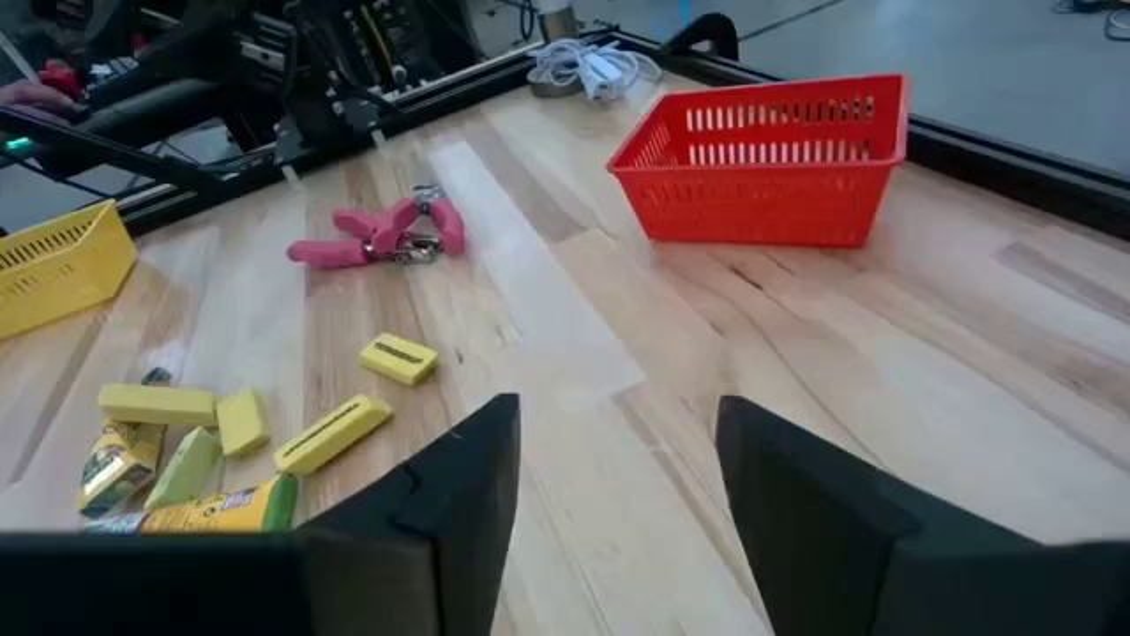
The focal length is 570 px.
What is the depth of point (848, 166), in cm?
27.7
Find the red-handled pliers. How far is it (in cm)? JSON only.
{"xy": [385, 241], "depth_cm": 43.1}
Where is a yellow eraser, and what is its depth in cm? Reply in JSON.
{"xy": [355, 417], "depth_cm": 29.0}
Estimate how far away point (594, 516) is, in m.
0.227
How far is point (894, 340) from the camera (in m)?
0.257
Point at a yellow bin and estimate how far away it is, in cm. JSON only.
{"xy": [67, 258], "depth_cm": 48.1}
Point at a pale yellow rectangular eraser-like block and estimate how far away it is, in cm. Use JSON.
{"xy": [150, 405], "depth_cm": 31.6}
